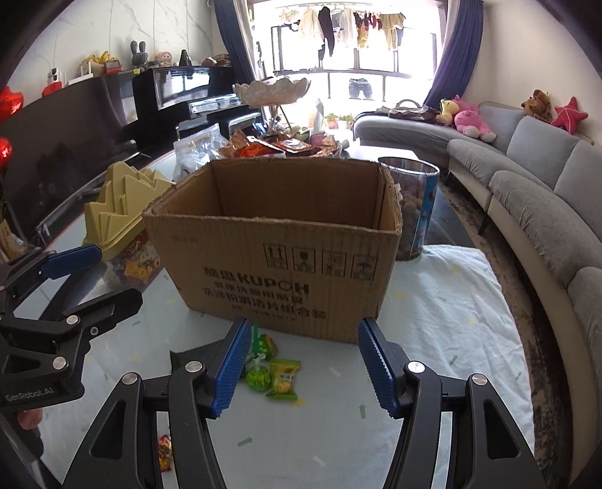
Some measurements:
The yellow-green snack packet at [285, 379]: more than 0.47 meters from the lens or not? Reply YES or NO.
NO
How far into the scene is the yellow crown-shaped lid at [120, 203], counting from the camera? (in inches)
10.4 inches
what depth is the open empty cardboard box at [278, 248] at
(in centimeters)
16.5 centimeters
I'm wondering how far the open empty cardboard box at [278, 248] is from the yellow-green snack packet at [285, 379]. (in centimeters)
12.6 centimeters
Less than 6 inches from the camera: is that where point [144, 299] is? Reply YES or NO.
NO
